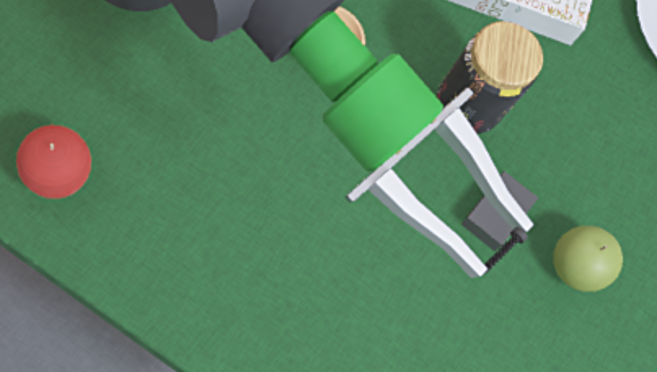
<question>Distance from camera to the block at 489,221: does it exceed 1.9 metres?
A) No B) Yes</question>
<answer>A</answer>
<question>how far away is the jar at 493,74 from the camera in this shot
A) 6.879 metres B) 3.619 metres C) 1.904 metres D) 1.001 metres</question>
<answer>D</answer>
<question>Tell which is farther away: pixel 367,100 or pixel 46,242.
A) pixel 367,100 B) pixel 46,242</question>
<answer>B</answer>
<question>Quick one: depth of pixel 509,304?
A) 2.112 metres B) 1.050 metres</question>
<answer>B</answer>
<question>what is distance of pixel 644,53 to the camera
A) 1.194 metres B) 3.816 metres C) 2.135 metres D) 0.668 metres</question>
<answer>A</answer>
